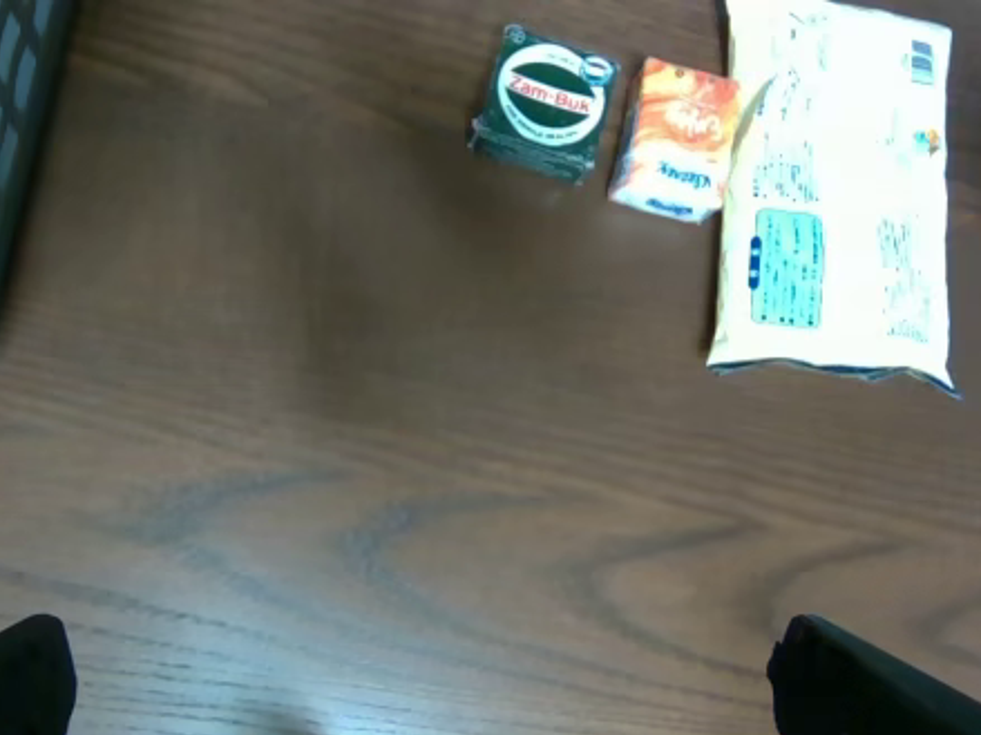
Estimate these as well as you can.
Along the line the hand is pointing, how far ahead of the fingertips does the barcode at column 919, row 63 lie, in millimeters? 347 millimeters.
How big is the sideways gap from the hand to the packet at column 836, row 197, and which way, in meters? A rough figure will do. Right: 0.21 meters.
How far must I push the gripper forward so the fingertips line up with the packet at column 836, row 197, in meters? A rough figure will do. 0.30 meters.
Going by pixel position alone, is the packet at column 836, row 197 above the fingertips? Yes.
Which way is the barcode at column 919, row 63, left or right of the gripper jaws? Right.
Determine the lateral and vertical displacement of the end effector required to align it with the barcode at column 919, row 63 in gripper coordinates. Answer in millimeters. Right: 264 millimeters / up: 67 millimeters.
